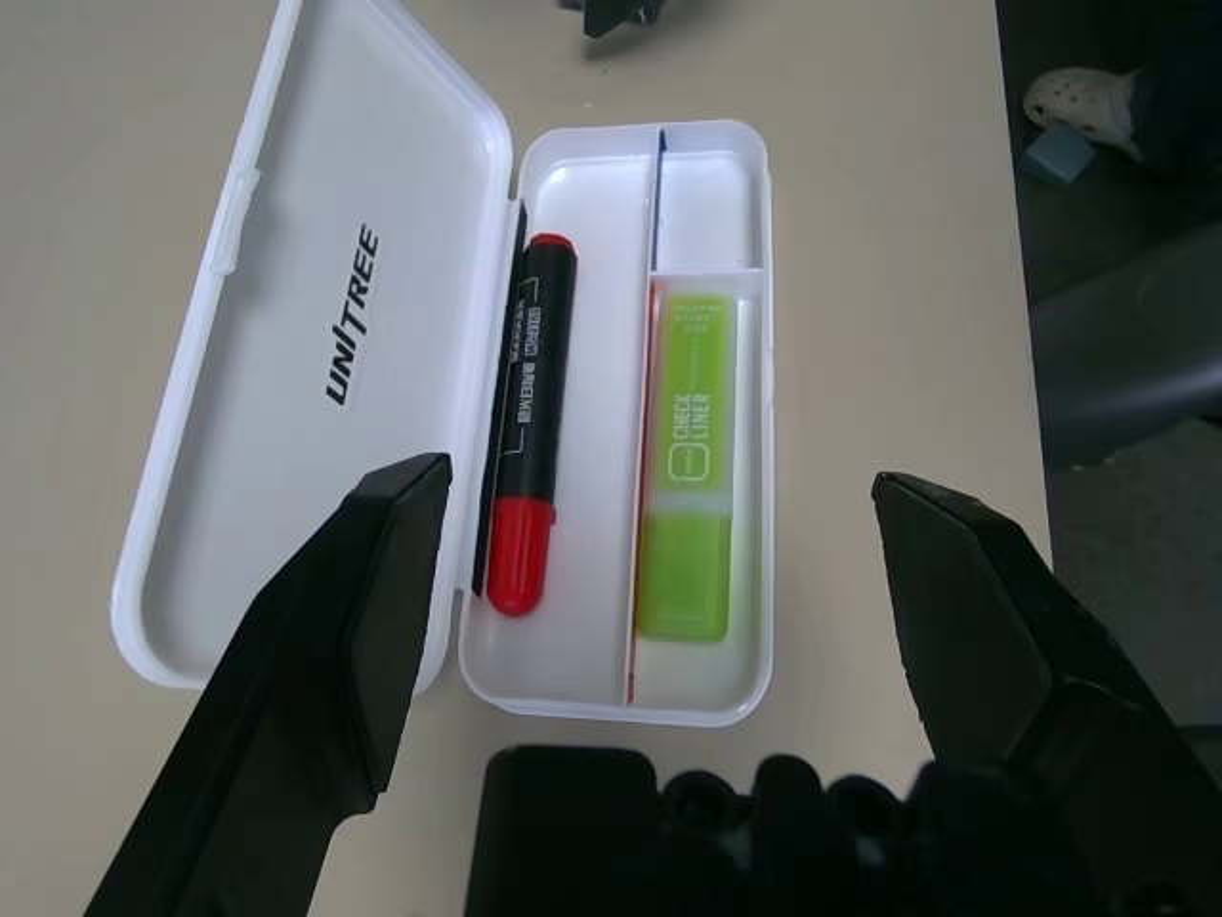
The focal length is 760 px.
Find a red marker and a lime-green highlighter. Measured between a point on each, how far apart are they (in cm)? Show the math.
Red marker: at (524, 514), depth ~ 21.8 cm
Lime-green highlighter: at (690, 440), depth ~ 22.0 cm
Gap across the image ~ 5.3 cm
Depth gap = 22.0 - 21.8 = 0.2 cm
Total distance = sqrt(gap across the image**2 + depth gap**2) = sqrt(5.3**2 + 0.2**2) = 5.3 cm
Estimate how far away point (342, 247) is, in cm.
20.4
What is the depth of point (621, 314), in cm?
25.0
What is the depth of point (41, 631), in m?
0.245
